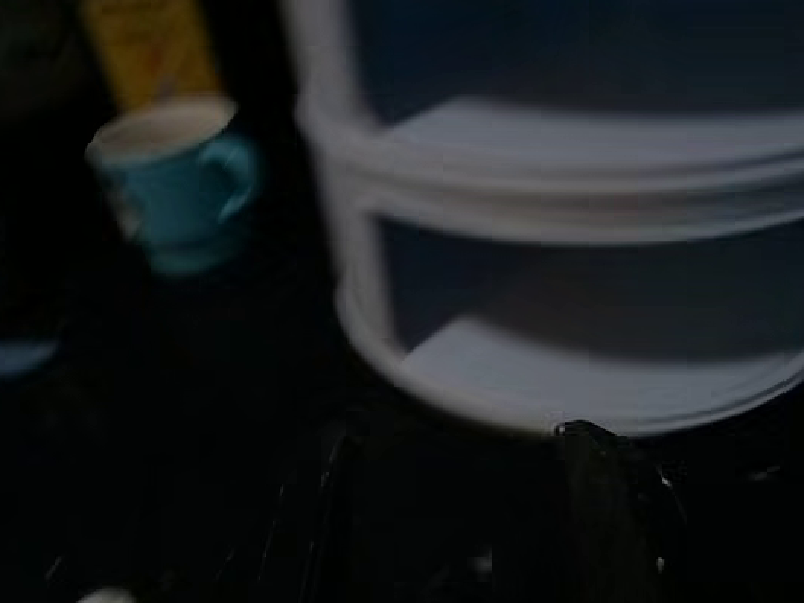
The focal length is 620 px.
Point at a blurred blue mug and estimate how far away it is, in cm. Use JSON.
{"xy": [180, 172], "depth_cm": 34.9}
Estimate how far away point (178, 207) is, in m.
0.360
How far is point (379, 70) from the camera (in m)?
0.211
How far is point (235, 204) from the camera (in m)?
0.364
